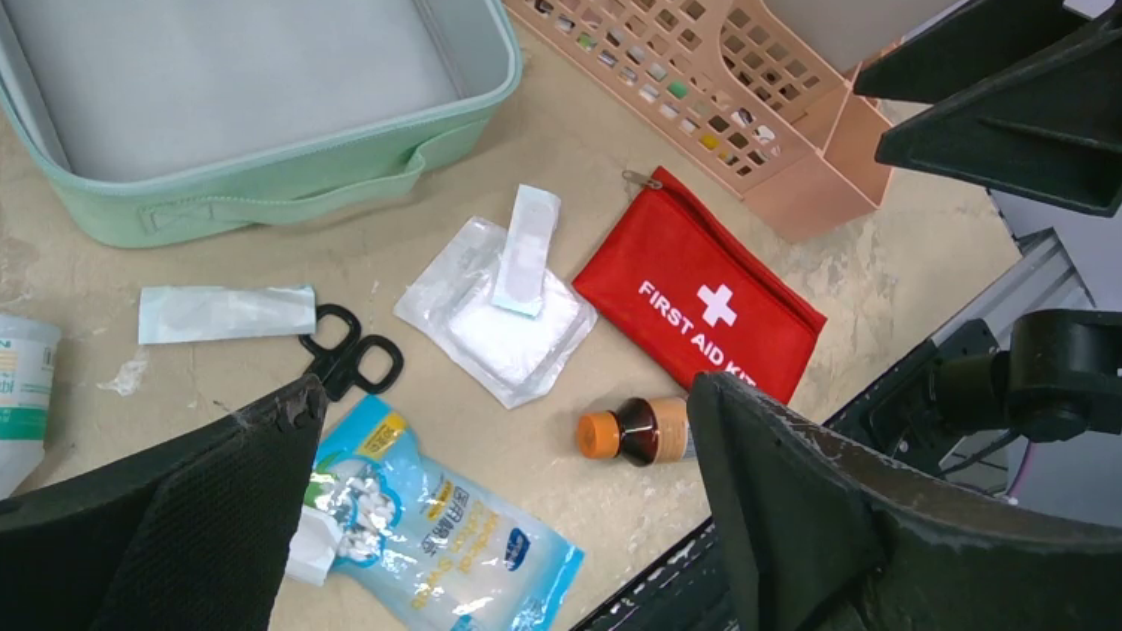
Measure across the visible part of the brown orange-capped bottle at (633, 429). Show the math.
Physical size ≈ 4.2 cm
Edges: (629, 399), (638, 466)
Size in pixels = √((638 - 629)² + (466 - 399)²) = 68 px
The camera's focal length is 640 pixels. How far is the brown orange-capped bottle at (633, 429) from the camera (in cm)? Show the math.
Depth = focal length · physical size / size in pixels = 640 · 4.2 / 68 = 39.5 cm
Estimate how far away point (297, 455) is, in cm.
13.3
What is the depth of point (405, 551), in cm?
34.5
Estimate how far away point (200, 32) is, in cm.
39.1
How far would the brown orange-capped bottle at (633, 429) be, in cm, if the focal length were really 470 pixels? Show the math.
Depth = focal length · physical size / size in pixels = 470 · 4.2 / 68 = 29.0 cm
